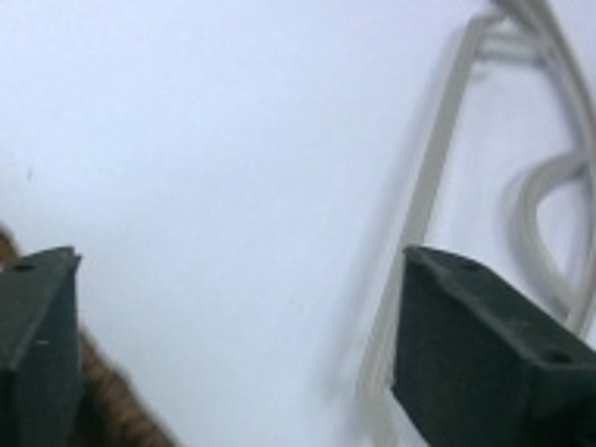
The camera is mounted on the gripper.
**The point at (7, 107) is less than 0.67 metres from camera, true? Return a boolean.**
True

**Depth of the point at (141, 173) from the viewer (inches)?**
I'd say 13.7 inches.

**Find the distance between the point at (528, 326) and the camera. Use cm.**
It's roughly 8.6 centimetres from the lens.

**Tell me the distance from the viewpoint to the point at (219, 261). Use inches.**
That's 12.8 inches.

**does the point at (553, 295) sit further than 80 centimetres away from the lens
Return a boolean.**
False

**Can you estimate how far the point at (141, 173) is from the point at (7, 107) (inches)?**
Straight line: 3.4 inches.

